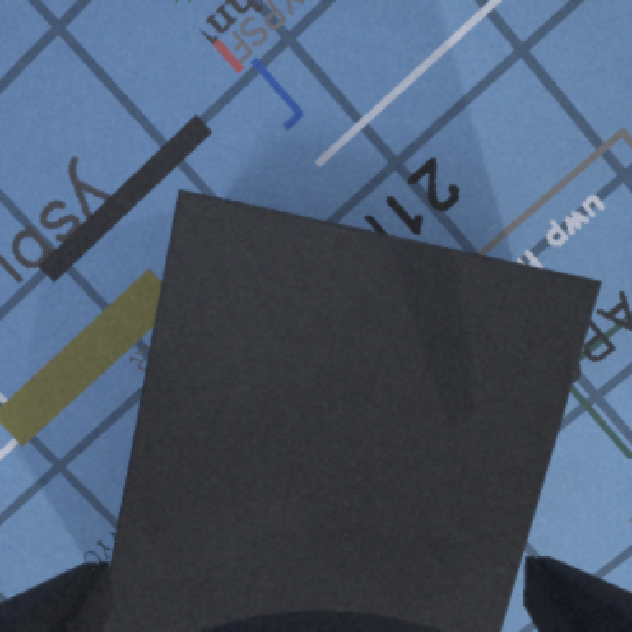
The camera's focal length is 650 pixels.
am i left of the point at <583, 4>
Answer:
Yes
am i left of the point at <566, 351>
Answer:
Yes
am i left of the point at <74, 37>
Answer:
No
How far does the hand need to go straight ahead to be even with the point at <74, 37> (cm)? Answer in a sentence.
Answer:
Measured along the approach axis, the fingertips are short of the point at <74, 37> by 8 cm.
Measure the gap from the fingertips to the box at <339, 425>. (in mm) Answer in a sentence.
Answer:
The Euclidean distance from the gripper fingertips to the box at <339, 425> is 33 mm.
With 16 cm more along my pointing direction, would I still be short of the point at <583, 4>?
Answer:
No
